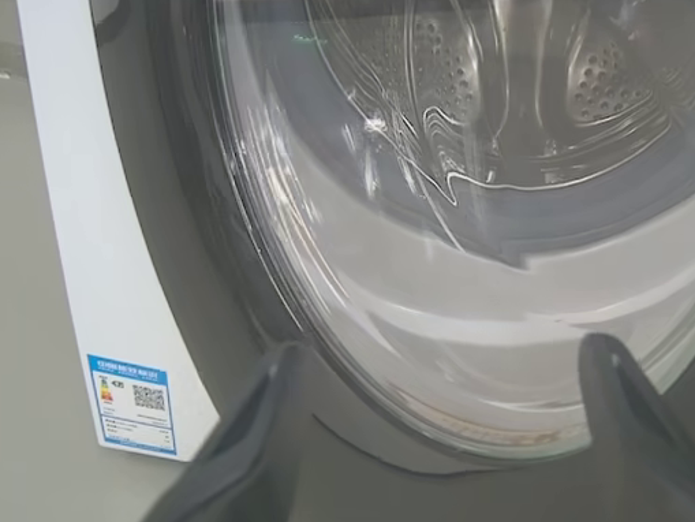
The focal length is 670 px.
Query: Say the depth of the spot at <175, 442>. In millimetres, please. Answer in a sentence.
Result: I'd say 619 mm.
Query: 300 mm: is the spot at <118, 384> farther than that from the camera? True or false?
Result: True.
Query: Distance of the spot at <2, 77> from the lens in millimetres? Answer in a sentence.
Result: Its depth is about 1287 mm.
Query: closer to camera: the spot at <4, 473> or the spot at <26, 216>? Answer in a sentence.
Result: I'd say the spot at <4, 473>.
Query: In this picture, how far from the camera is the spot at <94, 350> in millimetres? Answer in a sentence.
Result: I'd say 575 mm.
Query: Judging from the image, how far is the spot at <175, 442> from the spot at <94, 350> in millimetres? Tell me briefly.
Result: ~109 mm
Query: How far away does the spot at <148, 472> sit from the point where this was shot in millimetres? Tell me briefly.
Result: About 647 mm from the camera.
